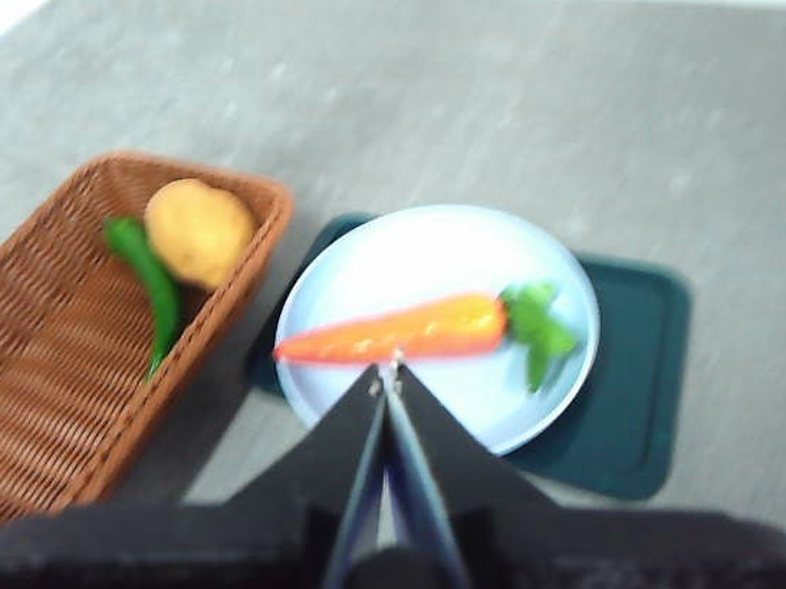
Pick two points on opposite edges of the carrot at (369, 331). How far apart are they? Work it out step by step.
Actual size ≈ 13.1 cm
Opposite edges: (289, 338), (506, 321)
Size in pixels = √((506 - 289)² + (338 - 321)²) = 218 px
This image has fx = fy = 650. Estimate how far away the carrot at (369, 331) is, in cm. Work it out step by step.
Depth = focal length · actual size / size in pixels = 650 · 13.1 / 218 = 39.1 cm
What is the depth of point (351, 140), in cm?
59.5
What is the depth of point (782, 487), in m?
0.34
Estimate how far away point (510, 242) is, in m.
0.45
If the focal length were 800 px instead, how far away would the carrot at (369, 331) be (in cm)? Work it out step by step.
Depth = focal length · actual size / size in pixels = 800 · 13.1 / 218 = 48.1 cm
